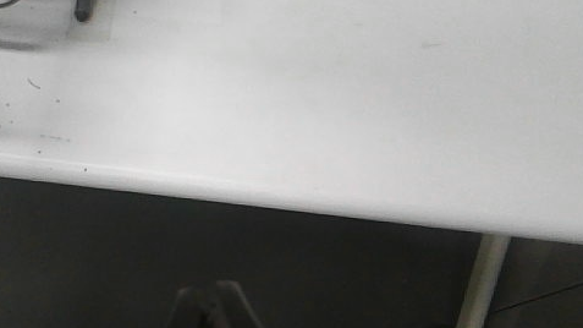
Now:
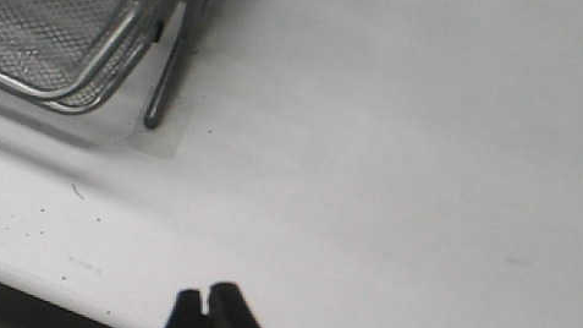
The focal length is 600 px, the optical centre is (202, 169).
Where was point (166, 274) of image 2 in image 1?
[127, 129]
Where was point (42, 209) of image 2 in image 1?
[7, 105]
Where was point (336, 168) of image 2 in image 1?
[250, 13]
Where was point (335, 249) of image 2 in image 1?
[266, 74]
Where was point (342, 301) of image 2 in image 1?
[282, 112]
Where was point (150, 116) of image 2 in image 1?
[79, 10]
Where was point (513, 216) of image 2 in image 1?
[414, 10]
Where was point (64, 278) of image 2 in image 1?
[39, 152]
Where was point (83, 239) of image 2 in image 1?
[48, 119]
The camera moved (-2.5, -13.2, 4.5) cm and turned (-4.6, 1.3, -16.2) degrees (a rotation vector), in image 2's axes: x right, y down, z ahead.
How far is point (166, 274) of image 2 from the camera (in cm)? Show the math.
Match in image 1: (127, 129)
Lens distortion: small
Without the rotation = (127, 129) rotated by (4.6, -1.3, 16.2) degrees = (134, 59)
Disparity in y = 59 - 274 = -215 px
Pixels from centre = 59 - 169 = -110 px
Depth = (focal length * move down - pixels from centre * move ahead) / disparity = (600 * (-13.2) - (-110) * 4.5) / (-215) = (-7920 - (-495)) / (-215) = -7425 / (-215) = 34.5 cm
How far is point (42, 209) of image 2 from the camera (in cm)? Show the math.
Match in image 1: (7, 105)
Lens distortion: small
Without the rotation = (7, 105) rotated by (4.6, -1.3, 16.2) degrees = (22, 0)
Disparity in y = 0 - 209 = -209 px
Pixels from centre = 0 - 169 = -169 px
Depth = (focal length * move down - pixels from centre * move ahead) / disparity = (600 * (-13.2) - (-169) * 4.5) / (-209) = (-7920 - (-760.5)) / (-209) = -7159.5 / (-209) = 34.3 cm
